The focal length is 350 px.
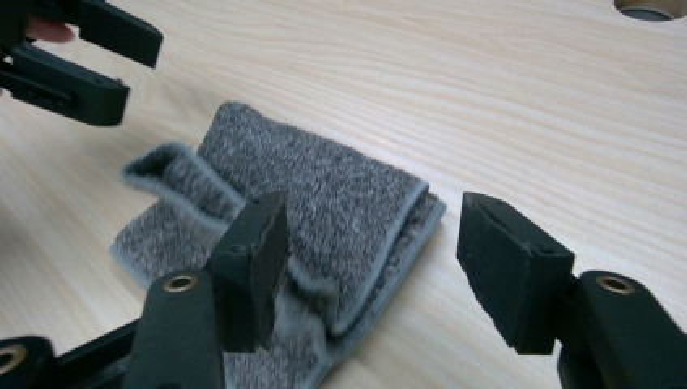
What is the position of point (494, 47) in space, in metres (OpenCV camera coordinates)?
(0.119, -0.115, 0.272)

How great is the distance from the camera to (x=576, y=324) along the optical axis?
0.218ft

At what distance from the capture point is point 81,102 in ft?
0.503

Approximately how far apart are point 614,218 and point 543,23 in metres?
0.180

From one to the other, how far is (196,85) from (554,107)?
0.283 m

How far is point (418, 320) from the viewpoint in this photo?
16.9 cm

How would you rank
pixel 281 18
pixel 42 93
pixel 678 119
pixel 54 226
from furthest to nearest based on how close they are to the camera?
pixel 281 18
pixel 54 226
pixel 678 119
pixel 42 93

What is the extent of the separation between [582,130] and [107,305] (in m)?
0.302

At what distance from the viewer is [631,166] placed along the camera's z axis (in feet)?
0.643

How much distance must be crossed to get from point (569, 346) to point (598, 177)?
167 millimetres

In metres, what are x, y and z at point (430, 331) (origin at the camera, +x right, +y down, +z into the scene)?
(0.042, 0.064, 0.165)

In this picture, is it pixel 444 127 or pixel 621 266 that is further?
pixel 444 127

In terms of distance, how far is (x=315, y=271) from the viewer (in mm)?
169

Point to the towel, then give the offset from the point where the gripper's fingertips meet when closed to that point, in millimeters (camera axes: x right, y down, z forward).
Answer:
[324, 201], offset (-18, -5, 65)

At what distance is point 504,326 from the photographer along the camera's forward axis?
78mm

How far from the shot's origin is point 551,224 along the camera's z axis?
0.185 m

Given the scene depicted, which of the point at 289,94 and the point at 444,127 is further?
the point at 289,94

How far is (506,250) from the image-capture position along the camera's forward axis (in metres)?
0.078
